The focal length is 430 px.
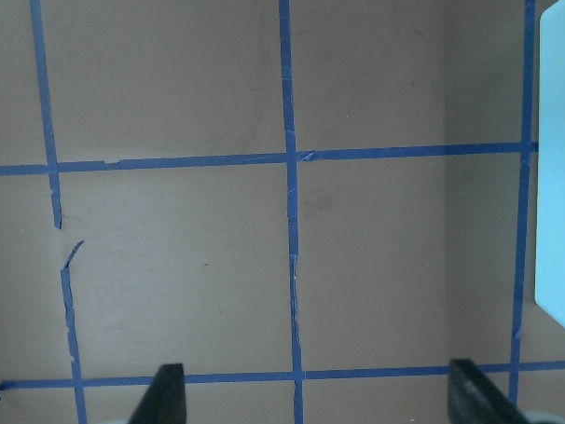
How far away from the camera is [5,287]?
46.8 cm

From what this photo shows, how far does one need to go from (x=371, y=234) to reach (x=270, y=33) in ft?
0.742

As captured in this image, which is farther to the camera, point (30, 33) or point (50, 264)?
point (50, 264)

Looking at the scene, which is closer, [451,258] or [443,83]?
[443,83]

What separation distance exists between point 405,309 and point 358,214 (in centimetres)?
11.7

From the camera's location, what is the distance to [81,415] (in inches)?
19.36

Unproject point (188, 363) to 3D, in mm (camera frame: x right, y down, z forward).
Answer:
(-104, 169, 480)

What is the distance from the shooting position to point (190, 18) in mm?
423

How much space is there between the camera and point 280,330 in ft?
1.550

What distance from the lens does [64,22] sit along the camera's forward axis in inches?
16.73

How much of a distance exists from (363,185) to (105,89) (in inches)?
10.91

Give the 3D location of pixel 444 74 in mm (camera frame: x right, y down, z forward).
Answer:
(160, -136, 429)

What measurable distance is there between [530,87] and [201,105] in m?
0.327

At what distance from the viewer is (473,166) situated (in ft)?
1.452

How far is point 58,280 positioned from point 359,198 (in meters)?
0.333

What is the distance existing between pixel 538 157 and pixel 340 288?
24.1 centimetres

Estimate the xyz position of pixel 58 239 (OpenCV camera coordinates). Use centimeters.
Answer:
(-23.8, 3.0, 45.9)

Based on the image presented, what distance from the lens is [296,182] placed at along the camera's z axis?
447mm

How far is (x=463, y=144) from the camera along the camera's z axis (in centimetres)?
43.9

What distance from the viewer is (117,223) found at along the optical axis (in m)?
0.456
